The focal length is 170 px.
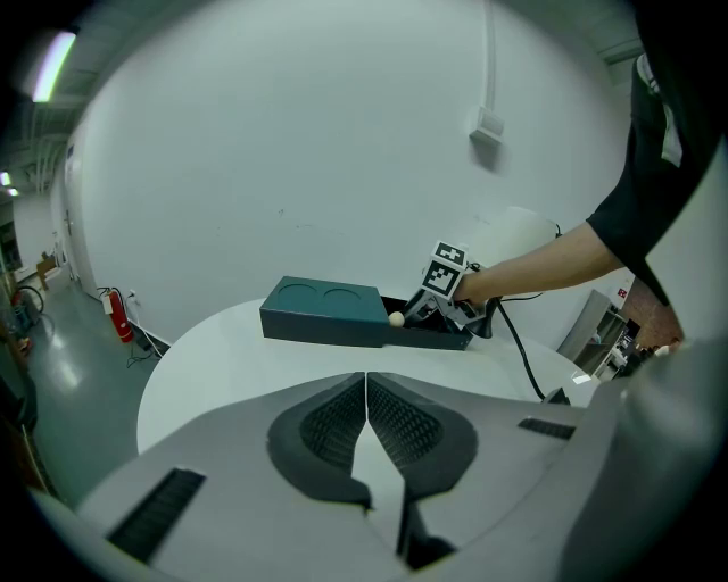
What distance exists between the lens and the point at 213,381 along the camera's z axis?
0.198 metres

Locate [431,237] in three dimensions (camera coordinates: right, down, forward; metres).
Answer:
(0.200, -0.155, 0.470)

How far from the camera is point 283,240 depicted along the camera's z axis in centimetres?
48.5

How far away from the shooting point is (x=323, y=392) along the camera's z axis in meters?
0.079

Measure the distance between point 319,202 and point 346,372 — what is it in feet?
1.404

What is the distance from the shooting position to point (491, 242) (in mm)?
368

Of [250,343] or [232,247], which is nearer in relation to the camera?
[250,343]

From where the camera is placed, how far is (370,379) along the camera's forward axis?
0.322 feet

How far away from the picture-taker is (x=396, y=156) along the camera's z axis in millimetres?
381

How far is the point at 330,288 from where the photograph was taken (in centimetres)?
39.9

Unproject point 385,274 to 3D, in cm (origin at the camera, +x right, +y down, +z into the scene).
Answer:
(6.8, -4.8, 52.5)

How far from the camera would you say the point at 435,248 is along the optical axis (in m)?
0.298

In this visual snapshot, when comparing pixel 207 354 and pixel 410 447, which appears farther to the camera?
pixel 207 354

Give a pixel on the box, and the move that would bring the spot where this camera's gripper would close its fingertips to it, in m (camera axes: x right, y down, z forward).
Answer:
[323, 314], offset (-0.079, -0.009, 0.194)

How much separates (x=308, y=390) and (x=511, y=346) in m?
0.612

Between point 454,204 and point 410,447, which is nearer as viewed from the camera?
point 410,447

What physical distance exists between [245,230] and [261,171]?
0.189m

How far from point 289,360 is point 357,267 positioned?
0.330 metres
